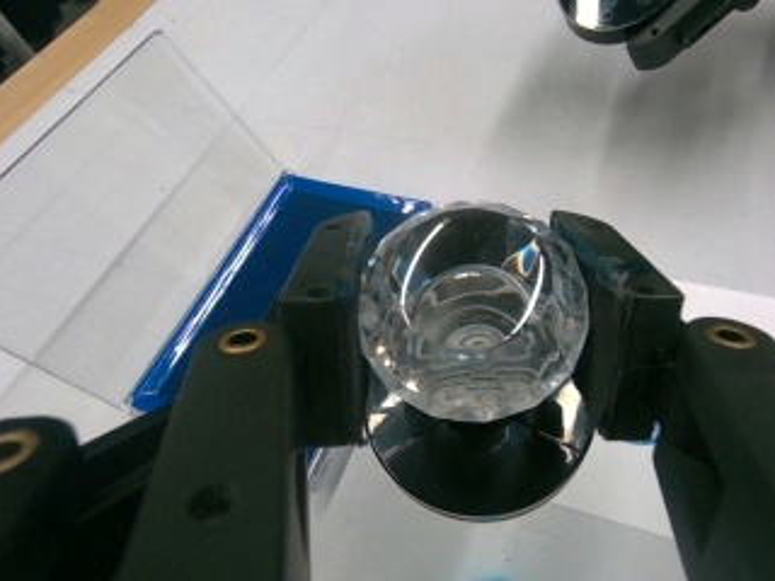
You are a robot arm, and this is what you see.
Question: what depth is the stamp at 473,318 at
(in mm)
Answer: 98 mm

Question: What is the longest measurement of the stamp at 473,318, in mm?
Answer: 61 mm

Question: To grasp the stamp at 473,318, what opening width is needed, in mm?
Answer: 36 mm

